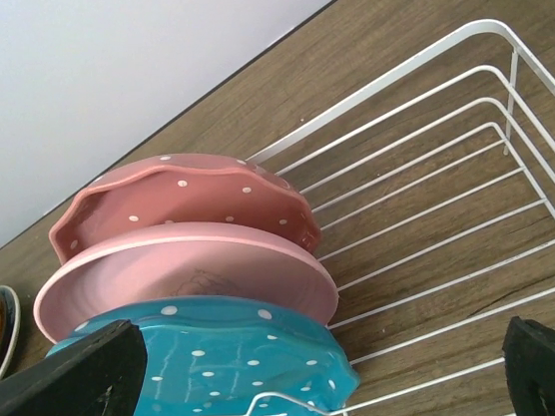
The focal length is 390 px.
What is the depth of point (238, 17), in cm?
55.9
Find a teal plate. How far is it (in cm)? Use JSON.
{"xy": [221, 350], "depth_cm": 22.5}
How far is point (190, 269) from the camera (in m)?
0.258
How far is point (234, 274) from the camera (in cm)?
25.8
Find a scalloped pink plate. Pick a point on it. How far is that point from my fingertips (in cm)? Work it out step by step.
Where the fingertips would meet: at (323, 344), depth: about 9.5 cm
Scalloped pink plate: at (178, 188), depth: about 25.7 cm
Forward = object depth - fingertip depth = 25.7 - 9.5 = 16.2 cm
Right of the fingertips: about -9.4 cm
Down from the fingertips: about -4.5 cm
Total distance = sqrt(forward^2 + right^2 + down^2) = sqrt(16.2^2 + (-9.4)^2 + (-4.5)^2) = 19.3 cm
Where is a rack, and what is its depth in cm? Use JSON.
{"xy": [537, 159], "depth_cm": 28.3}
